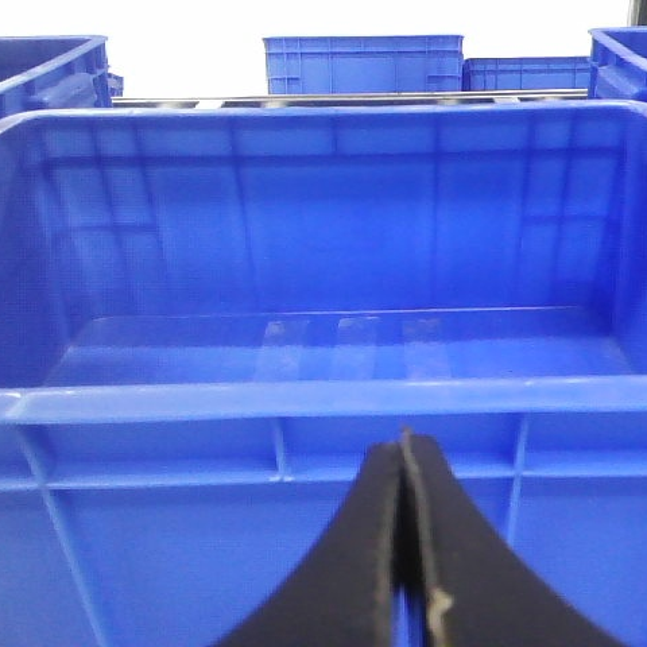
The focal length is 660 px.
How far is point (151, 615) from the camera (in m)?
0.228
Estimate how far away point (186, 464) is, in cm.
19.2
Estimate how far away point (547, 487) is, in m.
0.199
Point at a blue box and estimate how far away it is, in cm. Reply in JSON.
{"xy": [329, 64], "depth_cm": 131.2}
